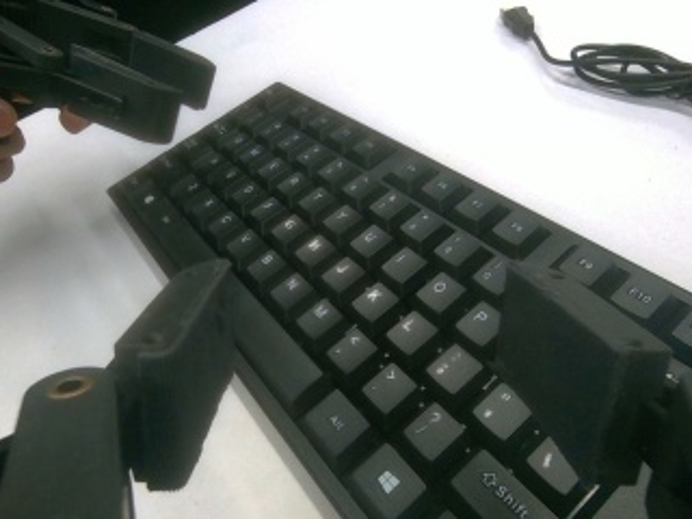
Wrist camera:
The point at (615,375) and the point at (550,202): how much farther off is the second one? 15.2 centimeters
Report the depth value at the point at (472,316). 16.1 centimeters
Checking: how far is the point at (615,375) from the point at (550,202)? 16.7 centimeters
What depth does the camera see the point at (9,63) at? 16.0 centimeters
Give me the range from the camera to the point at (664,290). 15.4 centimeters
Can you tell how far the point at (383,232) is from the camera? 19.4 centimeters
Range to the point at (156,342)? 7.0 centimeters
